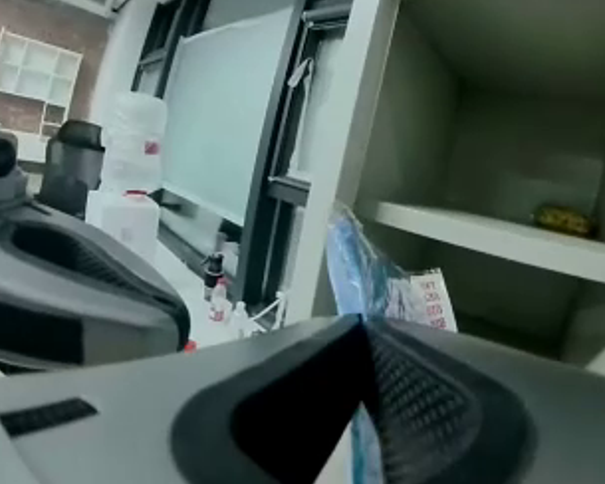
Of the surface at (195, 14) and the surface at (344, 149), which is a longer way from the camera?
the surface at (195, 14)
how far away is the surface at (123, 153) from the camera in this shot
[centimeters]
127.7 cm
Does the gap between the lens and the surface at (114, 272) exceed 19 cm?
no
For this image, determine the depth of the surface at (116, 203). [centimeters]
129.4 cm
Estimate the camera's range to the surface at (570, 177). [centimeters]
39.3 cm
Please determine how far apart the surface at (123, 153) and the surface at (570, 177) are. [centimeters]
159.1 cm
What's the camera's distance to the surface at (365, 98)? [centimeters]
23.7 cm
